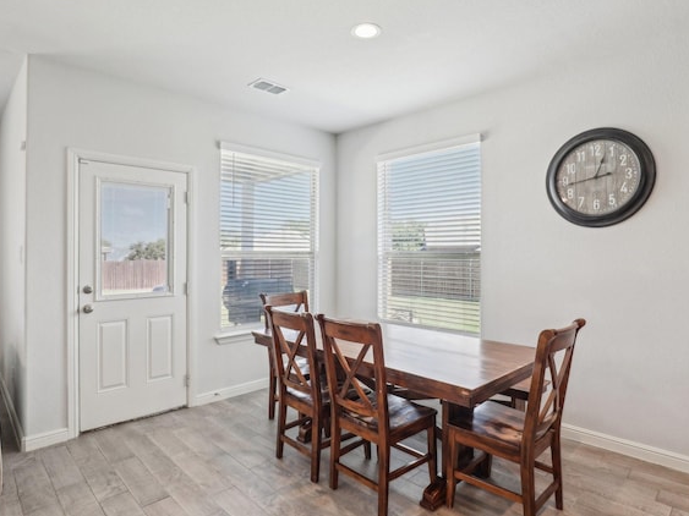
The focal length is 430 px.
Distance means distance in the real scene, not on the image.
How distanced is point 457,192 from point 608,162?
3.91ft

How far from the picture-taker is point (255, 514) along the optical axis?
7.04ft

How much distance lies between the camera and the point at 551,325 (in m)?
3.13

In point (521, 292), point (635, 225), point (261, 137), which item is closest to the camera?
point (635, 225)

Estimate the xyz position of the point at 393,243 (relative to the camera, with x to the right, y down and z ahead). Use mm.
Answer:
(492, -142, 4276)

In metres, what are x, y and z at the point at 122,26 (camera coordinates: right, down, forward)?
(-1.30, -1.36, 2.51)

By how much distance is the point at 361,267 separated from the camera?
14.8 ft

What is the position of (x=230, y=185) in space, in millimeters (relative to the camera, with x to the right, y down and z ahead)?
(-1047, -671, 3942)

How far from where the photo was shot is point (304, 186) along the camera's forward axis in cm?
455

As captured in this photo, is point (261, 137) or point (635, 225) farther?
point (261, 137)

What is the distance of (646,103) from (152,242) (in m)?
3.65

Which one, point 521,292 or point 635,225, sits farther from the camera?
point 521,292

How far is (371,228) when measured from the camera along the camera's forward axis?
174 inches

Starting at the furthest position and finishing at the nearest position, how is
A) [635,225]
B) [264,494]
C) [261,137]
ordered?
[261,137] → [635,225] → [264,494]

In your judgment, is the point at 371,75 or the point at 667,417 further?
the point at 371,75

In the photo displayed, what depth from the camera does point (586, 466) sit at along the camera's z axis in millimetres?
2602

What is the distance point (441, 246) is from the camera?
386cm

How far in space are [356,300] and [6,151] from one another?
11.5ft

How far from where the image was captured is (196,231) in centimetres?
366

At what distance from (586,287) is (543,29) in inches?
66.7

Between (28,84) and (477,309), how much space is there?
3652mm

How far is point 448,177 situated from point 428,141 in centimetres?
40

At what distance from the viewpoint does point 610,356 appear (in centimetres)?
285
